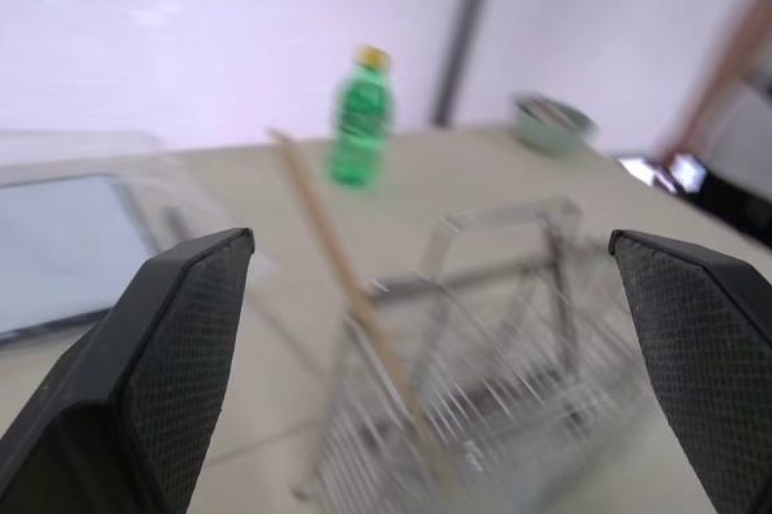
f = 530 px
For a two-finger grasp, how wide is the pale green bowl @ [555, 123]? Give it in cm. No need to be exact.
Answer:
The pale green bowl @ [555, 123] measures 13 cm across.
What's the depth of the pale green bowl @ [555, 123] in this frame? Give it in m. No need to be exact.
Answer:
The distance from the camera to the pale green bowl @ [555, 123] is 0.83 m.
